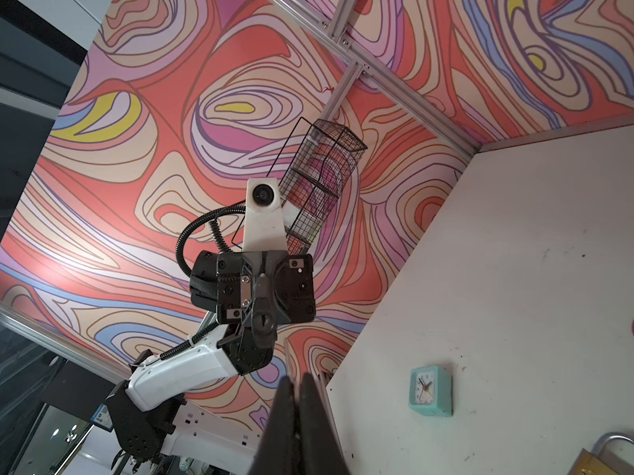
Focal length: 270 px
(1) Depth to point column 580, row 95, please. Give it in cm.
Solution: 47.8cm
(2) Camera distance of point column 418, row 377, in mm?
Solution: 468mm
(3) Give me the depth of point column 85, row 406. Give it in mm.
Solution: 757mm
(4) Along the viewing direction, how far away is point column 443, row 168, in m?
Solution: 0.778m
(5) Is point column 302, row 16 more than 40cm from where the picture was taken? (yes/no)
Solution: yes
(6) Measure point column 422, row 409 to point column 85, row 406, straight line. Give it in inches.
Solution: 38.0in
